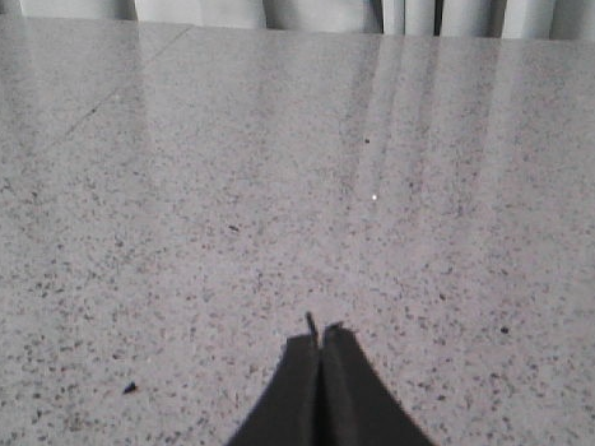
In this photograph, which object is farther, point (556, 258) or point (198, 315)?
point (556, 258)

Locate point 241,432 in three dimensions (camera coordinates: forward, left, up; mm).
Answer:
(82, 7, -27)

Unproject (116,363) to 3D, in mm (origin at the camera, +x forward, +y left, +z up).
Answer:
(215, 61, -47)

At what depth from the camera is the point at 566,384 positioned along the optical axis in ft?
0.669

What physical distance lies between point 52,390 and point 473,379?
13.6 centimetres

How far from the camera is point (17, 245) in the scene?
0.910 feet

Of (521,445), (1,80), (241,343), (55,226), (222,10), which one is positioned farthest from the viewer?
(222,10)

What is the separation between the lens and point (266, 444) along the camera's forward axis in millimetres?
78

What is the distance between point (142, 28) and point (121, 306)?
0.420 metres

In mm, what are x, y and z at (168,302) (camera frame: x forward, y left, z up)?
(242, 49, -30)

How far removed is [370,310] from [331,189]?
0.099m

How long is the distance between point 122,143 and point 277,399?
30.8 cm

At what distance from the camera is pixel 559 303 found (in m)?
0.239

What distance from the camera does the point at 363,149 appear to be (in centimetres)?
36.3

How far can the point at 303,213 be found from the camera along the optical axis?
0.984ft

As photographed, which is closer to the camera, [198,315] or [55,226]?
[198,315]

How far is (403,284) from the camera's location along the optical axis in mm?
250

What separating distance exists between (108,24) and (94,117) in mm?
237

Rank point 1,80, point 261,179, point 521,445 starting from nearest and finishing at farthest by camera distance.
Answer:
point 521,445 → point 261,179 → point 1,80

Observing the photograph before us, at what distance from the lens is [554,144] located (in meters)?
0.367

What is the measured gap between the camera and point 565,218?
0.294m

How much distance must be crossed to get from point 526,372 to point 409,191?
13.0 cm

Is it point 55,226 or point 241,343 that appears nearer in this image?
point 241,343
